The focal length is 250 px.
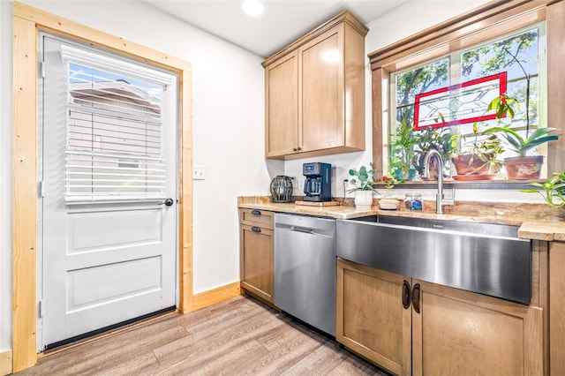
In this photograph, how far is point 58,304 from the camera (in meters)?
1.70

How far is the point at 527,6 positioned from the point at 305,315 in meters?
2.42

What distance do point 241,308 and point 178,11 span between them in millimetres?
2590

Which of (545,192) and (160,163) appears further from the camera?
(160,163)

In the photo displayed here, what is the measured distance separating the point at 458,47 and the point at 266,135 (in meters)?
1.82

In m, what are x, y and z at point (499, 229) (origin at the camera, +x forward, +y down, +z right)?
(1.39, 0.22, 1.18)

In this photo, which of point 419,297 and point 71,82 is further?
point 71,82

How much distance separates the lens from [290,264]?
1982mm

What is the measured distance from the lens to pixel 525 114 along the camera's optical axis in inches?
63.8

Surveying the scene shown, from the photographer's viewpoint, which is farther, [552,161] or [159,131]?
[159,131]

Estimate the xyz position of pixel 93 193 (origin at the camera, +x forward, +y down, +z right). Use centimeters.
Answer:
(181, 4, -135)

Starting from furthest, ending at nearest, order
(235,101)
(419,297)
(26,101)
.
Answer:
(235,101) → (26,101) → (419,297)

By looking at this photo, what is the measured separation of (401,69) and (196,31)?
1861 millimetres

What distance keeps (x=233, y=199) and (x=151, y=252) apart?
864mm

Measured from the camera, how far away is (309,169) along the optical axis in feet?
7.58

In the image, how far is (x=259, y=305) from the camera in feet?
7.59

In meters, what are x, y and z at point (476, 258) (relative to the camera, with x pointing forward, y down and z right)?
(1.06, 0.29, 0.81)

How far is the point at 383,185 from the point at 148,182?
1.95m

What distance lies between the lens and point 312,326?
6.04ft

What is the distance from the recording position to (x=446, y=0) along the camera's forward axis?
1.82m

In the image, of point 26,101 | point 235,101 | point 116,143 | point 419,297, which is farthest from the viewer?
point 235,101

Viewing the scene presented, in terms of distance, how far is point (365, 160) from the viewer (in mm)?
2287

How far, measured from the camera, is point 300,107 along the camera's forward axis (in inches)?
95.5
